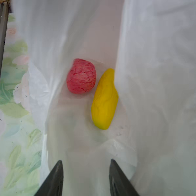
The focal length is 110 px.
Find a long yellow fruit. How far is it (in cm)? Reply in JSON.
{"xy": [104, 100], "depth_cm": 21.3}
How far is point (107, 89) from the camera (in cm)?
21.8
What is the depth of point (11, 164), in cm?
19.3
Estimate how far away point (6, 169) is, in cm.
18.9
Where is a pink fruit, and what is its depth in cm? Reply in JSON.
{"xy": [81, 76], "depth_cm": 21.8}
